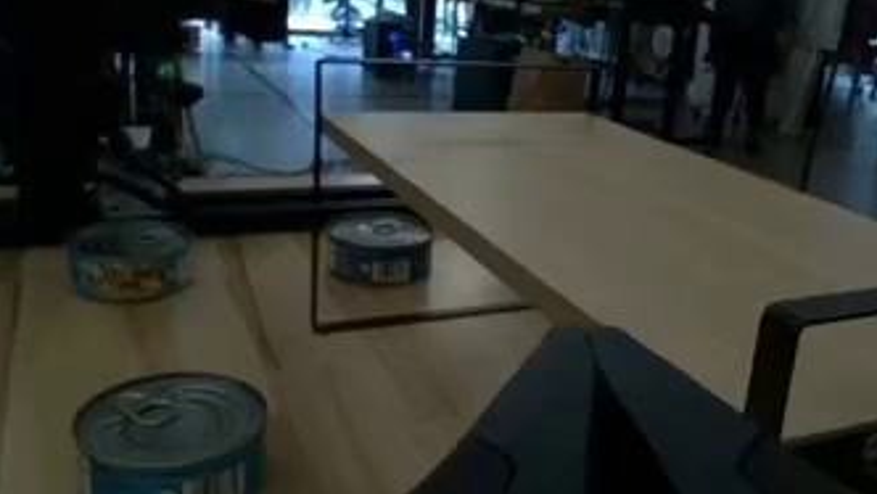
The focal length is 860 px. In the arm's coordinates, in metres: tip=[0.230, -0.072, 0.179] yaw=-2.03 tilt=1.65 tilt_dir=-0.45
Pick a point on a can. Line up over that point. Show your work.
Can: at (173, 426)
Where the gripper would land: below the image
Error right in the image ≈ -0.150 m
Error up in the image ≈ 0.243 m
Image right, in the arm's axes = (cos(yaw), sin(yaw)) = (cos(-2.03), sin(-2.03)) = (-0.443, -0.896)
Image up, in the arm's axes = (-sin(yaw), cos(yaw)) = (0.896, -0.443)
Move = error right · image right + error up · image up = -0.150 · (-0.443, -0.896) + 0.243 · (0.896, -0.443) = (0.284, 0.027) m
New position = tip + move = (0.230, -0.072) + (0.284, 0.027) = (0.514, -0.045) m
Length of the move = √(0.284² + 0.027²) = 0.285 m
Lined up before moving (within 0.02 m)? 0.285 ≥ 0.02, so no
